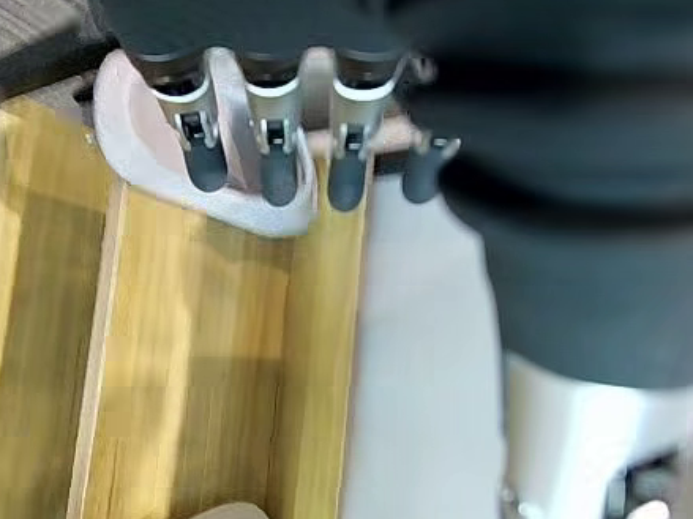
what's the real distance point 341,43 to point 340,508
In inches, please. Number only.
16.7
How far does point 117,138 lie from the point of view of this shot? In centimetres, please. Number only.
25.3
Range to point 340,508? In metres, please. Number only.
0.416
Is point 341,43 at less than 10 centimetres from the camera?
Yes
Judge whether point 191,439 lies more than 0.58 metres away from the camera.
No
